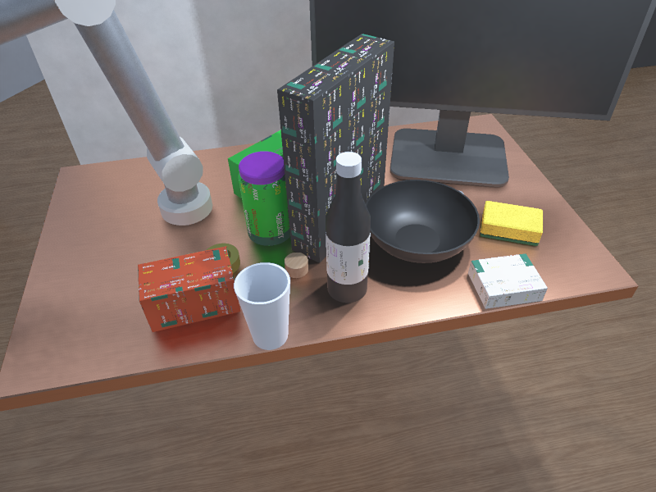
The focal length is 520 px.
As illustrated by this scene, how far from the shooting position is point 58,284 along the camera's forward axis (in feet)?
2.61

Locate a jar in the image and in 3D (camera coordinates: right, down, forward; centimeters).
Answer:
(265, 198), at (-9.3, -7.1, 77.2)

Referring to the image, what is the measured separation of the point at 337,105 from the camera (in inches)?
26.63

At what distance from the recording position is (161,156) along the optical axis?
804 millimetres

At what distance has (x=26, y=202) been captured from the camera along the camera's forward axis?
2.10 meters

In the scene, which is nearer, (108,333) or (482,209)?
(108,333)

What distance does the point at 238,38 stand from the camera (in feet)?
3.48

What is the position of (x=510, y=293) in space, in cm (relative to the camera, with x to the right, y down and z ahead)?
(25.7, 6.6, 72.9)

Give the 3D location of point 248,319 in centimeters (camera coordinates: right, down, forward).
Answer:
(-10.2, 9.3, 65.8)

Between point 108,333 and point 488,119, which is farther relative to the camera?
point 488,119

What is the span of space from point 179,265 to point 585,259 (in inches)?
24.32

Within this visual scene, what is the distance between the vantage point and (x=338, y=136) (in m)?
0.71

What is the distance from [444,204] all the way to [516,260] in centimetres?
15.9

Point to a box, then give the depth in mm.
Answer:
(187,289), 691 mm

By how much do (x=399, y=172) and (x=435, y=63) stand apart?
20.0 cm

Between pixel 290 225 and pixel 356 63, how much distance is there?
256 millimetres

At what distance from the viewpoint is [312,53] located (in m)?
0.92

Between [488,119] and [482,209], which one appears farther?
[488,119]

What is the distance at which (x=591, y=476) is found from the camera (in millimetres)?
1278
